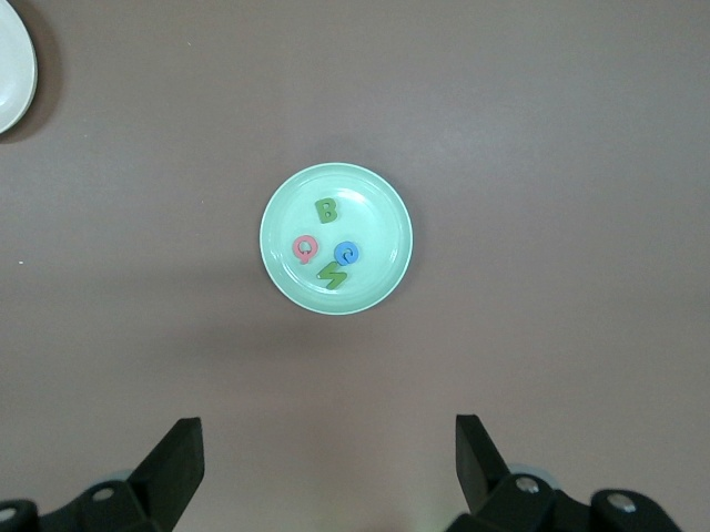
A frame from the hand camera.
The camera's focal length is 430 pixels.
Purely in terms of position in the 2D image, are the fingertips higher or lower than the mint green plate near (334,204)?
lower

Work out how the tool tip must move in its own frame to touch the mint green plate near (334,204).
left: 1.6 cm; up: 9.6 cm; forward: 42.1 cm

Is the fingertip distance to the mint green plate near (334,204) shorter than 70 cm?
yep

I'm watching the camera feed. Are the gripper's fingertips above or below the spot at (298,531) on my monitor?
above

